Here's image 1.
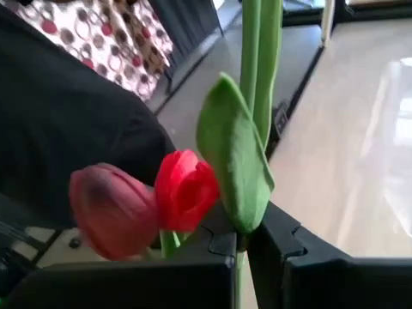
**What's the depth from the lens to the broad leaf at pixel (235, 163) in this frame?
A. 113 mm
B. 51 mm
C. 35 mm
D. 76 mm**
D. 76 mm

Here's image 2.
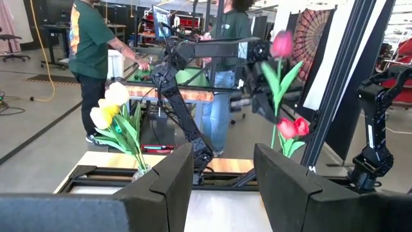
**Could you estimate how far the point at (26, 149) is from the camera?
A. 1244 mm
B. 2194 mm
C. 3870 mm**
B. 2194 mm

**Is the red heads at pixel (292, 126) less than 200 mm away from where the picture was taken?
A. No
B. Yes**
A. No

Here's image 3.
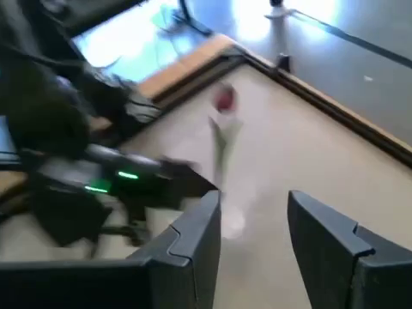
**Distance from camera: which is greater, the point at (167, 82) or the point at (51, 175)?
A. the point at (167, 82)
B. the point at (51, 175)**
A. the point at (167, 82)

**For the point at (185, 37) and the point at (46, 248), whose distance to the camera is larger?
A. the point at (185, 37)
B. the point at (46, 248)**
A. the point at (185, 37)

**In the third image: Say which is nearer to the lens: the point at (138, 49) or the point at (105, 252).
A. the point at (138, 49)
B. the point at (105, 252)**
B. the point at (105, 252)

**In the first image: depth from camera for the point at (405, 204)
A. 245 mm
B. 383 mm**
B. 383 mm

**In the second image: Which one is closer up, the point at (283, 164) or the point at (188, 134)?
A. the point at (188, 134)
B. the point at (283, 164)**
B. the point at (283, 164)

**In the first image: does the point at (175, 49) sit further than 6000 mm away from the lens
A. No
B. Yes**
A. No

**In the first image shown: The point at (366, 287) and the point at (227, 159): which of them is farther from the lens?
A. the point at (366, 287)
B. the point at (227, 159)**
B. the point at (227, 159)

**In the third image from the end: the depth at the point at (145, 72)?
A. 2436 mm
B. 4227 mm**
A. 2436 mm

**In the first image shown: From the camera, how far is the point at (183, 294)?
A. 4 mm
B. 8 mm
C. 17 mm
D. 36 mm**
D. 36 mm

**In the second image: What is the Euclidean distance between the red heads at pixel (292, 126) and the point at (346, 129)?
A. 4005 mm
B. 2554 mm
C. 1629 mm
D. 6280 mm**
B. 2554 mm

